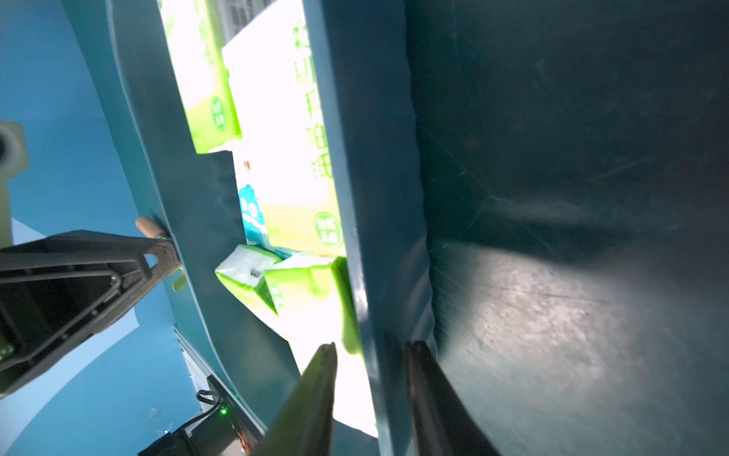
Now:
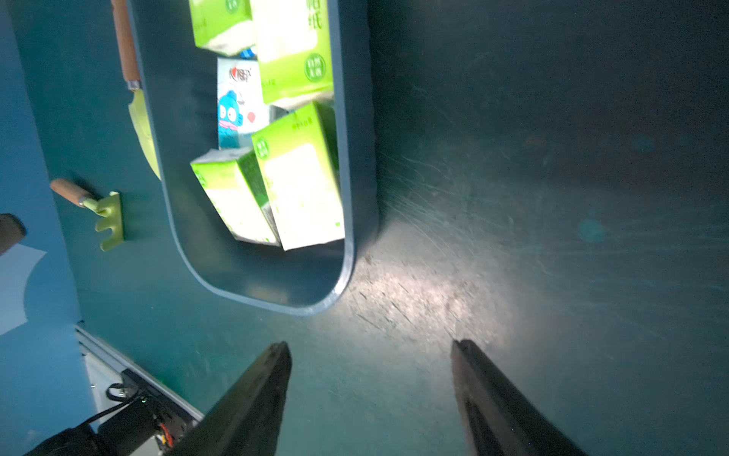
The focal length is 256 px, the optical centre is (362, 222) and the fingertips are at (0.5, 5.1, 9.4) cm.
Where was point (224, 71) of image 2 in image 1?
[240, 162]
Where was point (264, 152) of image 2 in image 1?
[279, 300]
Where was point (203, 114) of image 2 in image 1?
[230, 200]
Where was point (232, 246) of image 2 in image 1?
[276, 341]
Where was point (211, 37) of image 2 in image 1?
[210, 147]
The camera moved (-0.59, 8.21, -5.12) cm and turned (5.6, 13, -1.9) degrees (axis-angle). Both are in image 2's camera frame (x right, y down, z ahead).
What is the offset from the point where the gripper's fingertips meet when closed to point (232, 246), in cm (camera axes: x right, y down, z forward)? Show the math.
Match in image 1: (276, 341)
Lens distortion: small
Corrected for the turn = (276, 341) rotated by (-5.6, -13, 1.9) degrees = (192, 385)
Shift in y = 385 - 246 = 139 px
Pixels from centre = 385 - 222 = 163 px
Depth = (focal length · move down - pixels from centre · move ahead) / shift = (256 · 8.21 - 163 · (-5.12)) / 139 = (2101.76 - (-834.56)) / 139 = 2936.32 / 139 = 21.1 cm
Right of the camera = (x - centre x) · depth / focal length = (232 - 362) · 21.1 / 256 = -10.7 cm
Down from the camera = (y - centre y) · depth / focal length = (246 - 222) · 21.1 / 256 = 2.0 cm
Offset = (right, down, depth) - fingertips = (-10.7, 2.0, 21.1) - (0.5, 5.1, 9.4) = (-11.2, -3.1, 11.7) cm
Would the fingertips close on that exact spot? no
